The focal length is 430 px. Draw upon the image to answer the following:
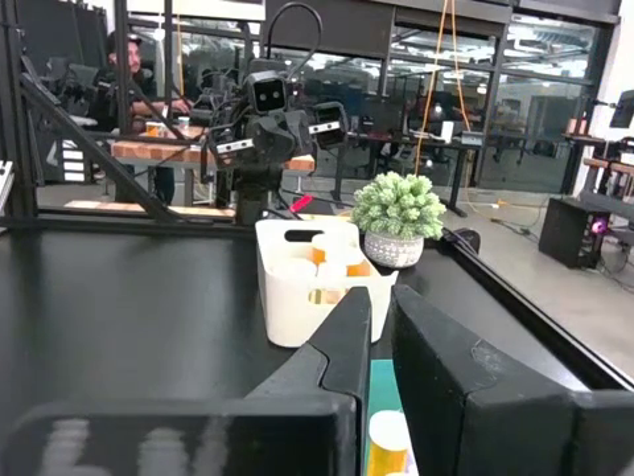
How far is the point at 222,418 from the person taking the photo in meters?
0.036

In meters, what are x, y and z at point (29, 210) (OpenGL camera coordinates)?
(-0.458, 0.043, -0.717)

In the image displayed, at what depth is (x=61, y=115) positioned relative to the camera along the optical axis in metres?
0.687

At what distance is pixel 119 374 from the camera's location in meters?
0.379

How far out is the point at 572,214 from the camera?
328.6cm

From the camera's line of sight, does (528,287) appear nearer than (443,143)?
Yes

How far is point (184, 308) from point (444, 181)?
4.704 meters

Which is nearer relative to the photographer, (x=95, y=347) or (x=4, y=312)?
(x=95, y=347)

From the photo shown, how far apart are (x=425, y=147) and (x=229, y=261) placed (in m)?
4.191

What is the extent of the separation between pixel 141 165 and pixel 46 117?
1068 mm

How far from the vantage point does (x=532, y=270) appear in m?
3.203

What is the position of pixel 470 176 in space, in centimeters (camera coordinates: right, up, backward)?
(181.5, 72.3, -495.1)

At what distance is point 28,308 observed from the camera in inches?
18.65

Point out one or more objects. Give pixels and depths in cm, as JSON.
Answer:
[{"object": "white bin", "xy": [316, 286], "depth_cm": 41.9}]

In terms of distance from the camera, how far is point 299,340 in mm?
441

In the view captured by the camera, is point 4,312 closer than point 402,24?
Yes

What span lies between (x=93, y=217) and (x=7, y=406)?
46.2cm

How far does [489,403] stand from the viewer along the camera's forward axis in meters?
0.054
